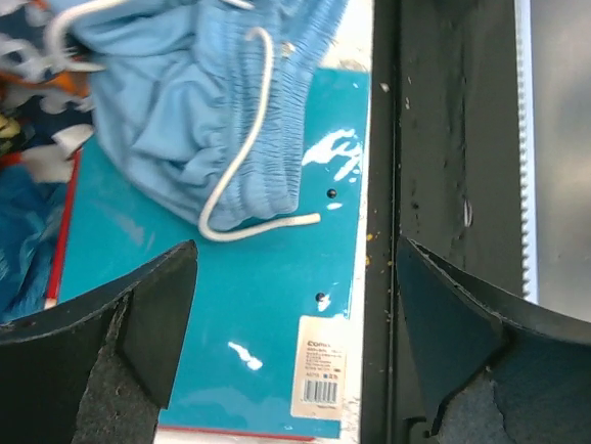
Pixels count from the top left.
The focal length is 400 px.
I need the approach-axis distance from the fingertips to the white drawstring @ 54,35.
a) 167 millimeters b) 83 millimeters
=> a) 167 millimeters
How much lateral travel brings the tool tip in line with the white drawstring @ 54,35?
a) 158 millimeters right b) 158 millimeters left
=> b) 158 millimeters left
I'm aiming for the white label @ 320,364: left or right from here?
a) right b) left
=> a) right
How far is it, along the gripper's heading, from the fingertips to the white label @ 320,364?
a) 23 millimeters b) 36 millimeters
=> a) 23 millimeters
